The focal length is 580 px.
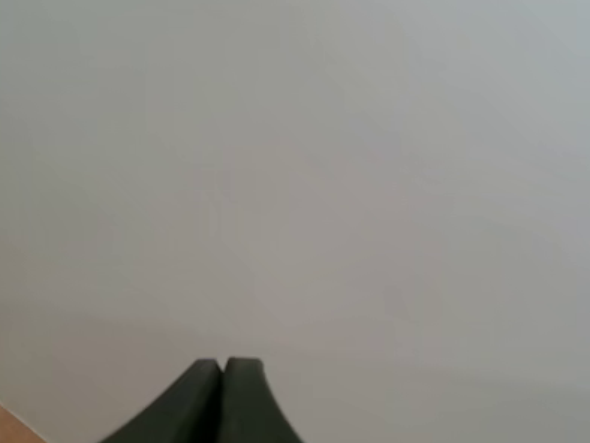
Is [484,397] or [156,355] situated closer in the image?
[484,397]

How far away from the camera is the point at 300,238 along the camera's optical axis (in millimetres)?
398

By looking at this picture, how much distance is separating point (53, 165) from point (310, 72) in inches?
8.76

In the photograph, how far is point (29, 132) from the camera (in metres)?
0.436

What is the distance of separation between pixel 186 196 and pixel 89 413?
0.281 metres

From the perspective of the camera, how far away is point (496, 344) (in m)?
0.387

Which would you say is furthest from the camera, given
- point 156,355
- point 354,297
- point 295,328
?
point 156,355

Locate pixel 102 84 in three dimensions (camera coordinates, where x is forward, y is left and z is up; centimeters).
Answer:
(39.5, 13.1, 9.4)

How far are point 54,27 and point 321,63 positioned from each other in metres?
0.187

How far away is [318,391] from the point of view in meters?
0.453

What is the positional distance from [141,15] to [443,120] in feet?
0.648

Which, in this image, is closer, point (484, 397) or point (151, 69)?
point (151, 69)

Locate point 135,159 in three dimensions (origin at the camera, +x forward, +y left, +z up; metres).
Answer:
(0.414, 0.114, 0.044)

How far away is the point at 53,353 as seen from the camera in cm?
54.1

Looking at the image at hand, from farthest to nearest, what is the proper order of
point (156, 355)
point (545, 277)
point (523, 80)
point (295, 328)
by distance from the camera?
point (156, 355) → point (295, 328) → point (545, 277) → point (523, 80)

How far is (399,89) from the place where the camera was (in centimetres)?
33.2

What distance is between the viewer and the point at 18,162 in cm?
45.3

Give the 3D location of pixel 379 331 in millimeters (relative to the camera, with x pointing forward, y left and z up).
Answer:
(412, -60, -78)

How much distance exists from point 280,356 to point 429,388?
0.114 m

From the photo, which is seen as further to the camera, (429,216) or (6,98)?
(6,98)

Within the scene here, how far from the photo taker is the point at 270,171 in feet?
1.254

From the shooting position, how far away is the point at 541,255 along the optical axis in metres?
0.349

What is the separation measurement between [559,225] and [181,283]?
0.271 m
